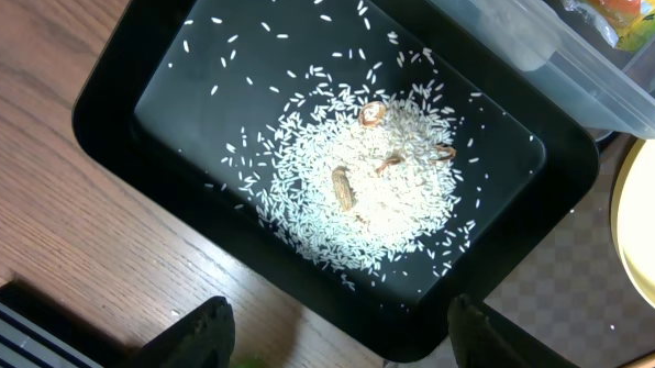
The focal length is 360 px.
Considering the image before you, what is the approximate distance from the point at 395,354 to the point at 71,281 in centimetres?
25.7

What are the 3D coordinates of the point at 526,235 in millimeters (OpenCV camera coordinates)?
(126, 33, 220)

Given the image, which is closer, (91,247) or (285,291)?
(285,291)

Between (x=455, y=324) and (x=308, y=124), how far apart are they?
0.17m

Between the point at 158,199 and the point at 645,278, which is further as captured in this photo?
the point at 645,278

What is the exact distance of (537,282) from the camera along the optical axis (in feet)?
0.83

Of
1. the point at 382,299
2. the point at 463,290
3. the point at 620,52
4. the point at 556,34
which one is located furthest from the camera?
the point at 382,299

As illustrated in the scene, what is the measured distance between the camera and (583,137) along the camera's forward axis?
196mm

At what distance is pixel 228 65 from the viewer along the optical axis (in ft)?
0.78

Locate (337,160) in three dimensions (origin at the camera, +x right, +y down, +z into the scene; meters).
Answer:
(0.007, -0.016, 0.243)

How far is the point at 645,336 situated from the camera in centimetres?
25.7

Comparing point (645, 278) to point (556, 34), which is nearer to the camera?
point (556, 34)

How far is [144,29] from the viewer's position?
0.697 feet

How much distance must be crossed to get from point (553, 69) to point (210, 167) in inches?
8.42

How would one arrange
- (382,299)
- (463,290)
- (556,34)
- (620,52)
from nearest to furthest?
1. (556,34)
2. (620,52)
3. (463,290)
4. (382,299)

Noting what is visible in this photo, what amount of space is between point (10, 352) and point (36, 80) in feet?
0.69

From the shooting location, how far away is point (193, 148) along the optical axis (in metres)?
0.25

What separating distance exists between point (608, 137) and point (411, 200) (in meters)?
0.14

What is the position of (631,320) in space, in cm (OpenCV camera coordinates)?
(22.7, 10.2, 25.5)

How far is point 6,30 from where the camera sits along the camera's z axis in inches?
9.70

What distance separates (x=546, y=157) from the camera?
0.765 feet

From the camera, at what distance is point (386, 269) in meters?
0.26

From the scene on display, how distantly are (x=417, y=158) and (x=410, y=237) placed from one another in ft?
0.19
